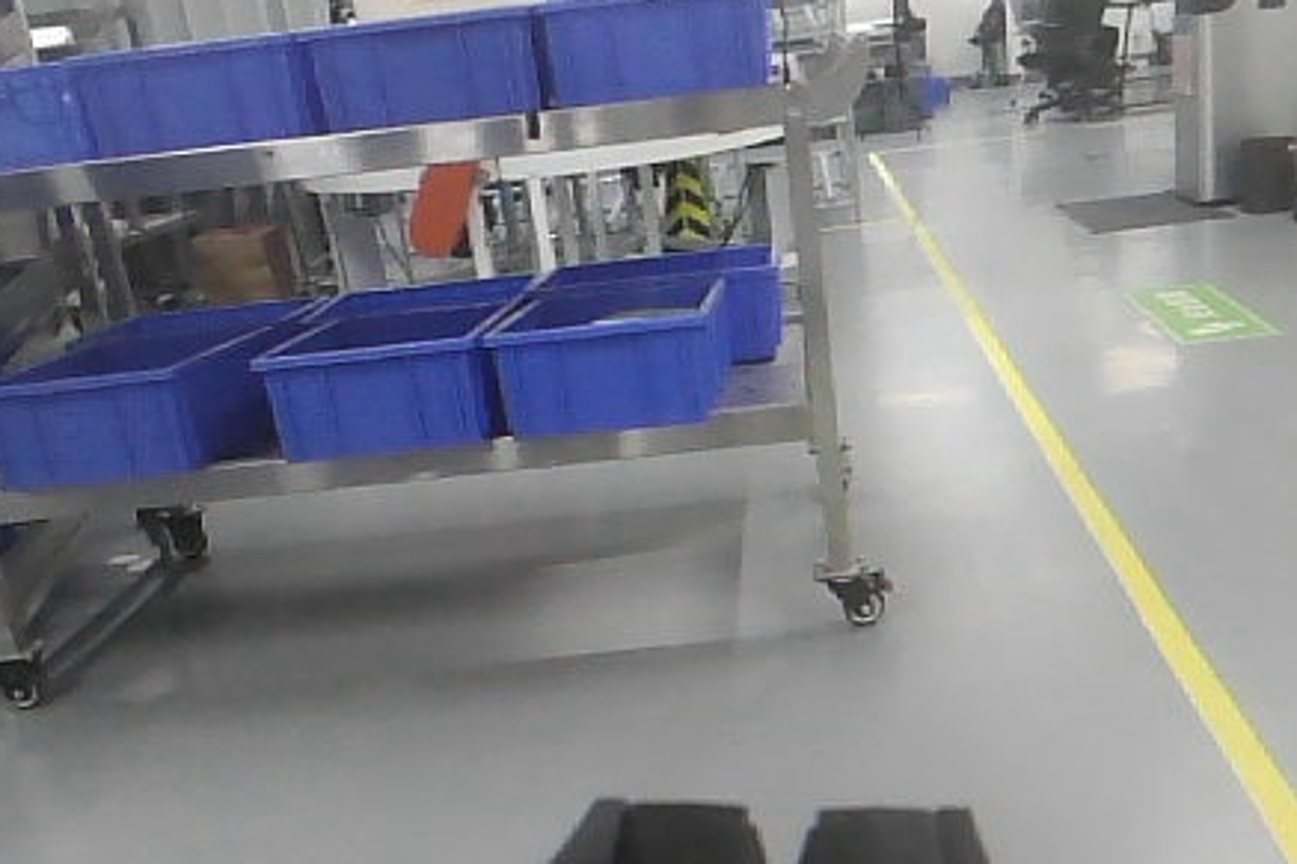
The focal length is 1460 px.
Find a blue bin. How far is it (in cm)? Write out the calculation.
Pixel: (701, 34)
Opposite edges: (541, 57), (768, 28)
Span in the image = √((768 − 541)² + (57 − 28)²) = 229 px
Real span ≈ 34.5 cm
Depth = focal length × real span ÷ span in the image = 1460 × 34.5 ÷ 229 = 220.0 cm
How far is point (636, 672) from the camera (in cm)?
235.9
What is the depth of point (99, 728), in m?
2.420
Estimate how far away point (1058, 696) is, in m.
2.110
